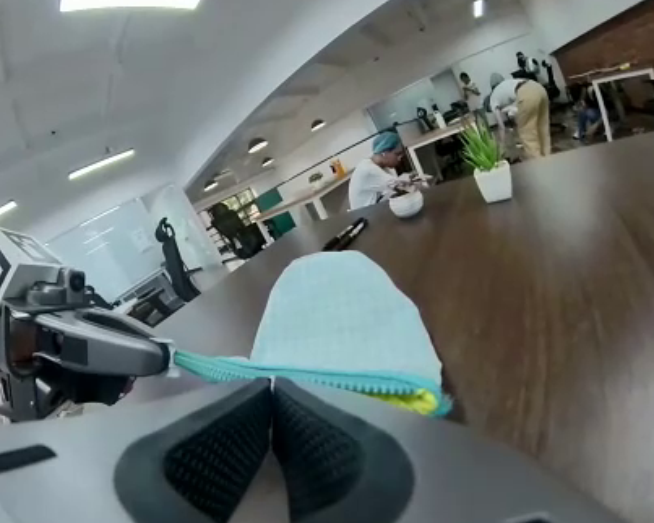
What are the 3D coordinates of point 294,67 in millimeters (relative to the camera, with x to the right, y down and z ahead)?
(-286, -2310, 2457)

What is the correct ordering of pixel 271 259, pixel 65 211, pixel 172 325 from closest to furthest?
pixel 172 325 → pixel 271 259 → pixel 65 211

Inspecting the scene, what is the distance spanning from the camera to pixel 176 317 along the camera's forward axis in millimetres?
538

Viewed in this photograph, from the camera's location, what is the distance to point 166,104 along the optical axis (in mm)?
3444

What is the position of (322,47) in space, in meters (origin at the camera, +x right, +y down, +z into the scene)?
(0.055, -2.329, 2.207)

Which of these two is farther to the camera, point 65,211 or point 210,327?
point 65,211

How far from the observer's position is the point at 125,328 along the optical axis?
0.524 ft

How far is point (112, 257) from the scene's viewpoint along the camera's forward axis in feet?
11.859

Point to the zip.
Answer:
[299, 372]

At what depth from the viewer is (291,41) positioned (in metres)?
2.272

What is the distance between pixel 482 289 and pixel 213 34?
4305 millimetres

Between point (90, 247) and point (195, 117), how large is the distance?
3234 mm

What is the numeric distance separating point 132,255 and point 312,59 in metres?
4.630

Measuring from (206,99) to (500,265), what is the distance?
4.533 m

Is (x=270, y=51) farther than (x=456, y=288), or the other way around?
(x=270, y=51)

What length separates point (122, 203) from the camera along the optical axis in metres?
3.827

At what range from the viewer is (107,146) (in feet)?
10.642

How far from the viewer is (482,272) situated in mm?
229
